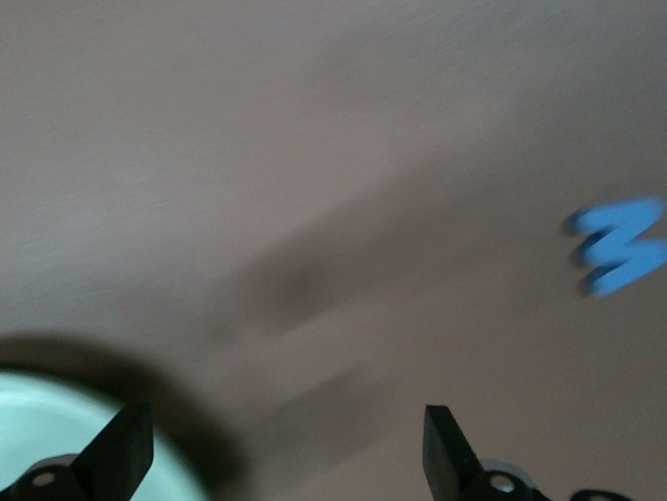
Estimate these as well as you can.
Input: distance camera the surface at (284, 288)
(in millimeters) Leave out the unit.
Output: 206
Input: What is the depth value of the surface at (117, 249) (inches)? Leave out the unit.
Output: 7.8
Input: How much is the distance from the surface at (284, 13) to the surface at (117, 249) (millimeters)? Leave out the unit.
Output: 121
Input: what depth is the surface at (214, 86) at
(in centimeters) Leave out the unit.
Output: 18.5
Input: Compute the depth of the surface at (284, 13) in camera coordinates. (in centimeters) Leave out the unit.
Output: 18.0
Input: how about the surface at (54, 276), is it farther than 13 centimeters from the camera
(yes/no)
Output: Yes
